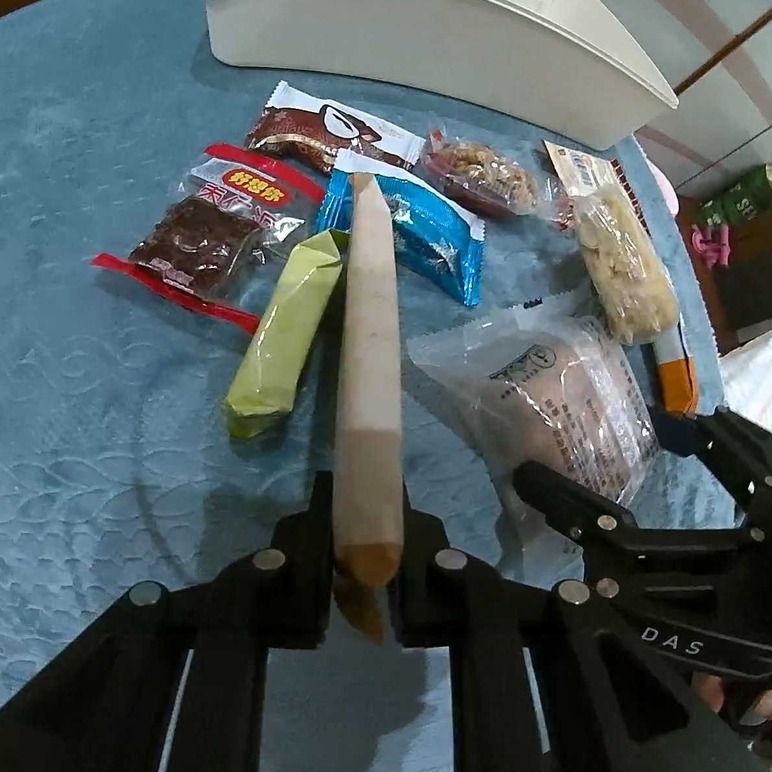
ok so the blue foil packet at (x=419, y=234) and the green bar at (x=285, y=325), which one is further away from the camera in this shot The blue foil packet
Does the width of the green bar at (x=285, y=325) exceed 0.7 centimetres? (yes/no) Yes
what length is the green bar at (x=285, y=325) 8.1 centimetres
